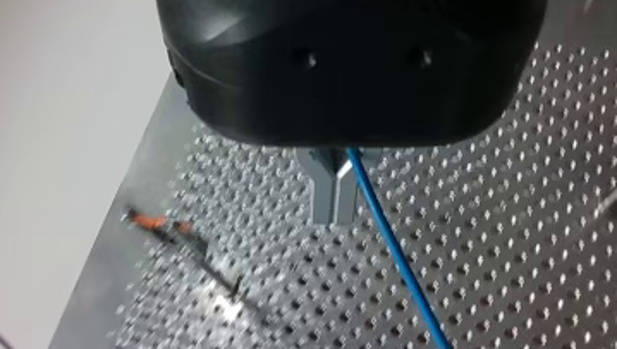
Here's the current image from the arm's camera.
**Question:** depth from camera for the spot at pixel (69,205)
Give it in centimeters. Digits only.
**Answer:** 52.6

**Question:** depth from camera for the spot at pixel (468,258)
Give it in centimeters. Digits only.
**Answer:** 41.6

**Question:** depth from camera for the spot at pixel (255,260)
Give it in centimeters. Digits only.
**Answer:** 43.7

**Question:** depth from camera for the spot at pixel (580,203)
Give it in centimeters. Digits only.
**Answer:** 42.4

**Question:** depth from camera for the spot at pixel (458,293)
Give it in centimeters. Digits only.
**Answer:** 40.9

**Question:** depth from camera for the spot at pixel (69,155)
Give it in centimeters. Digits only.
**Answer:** 54.6

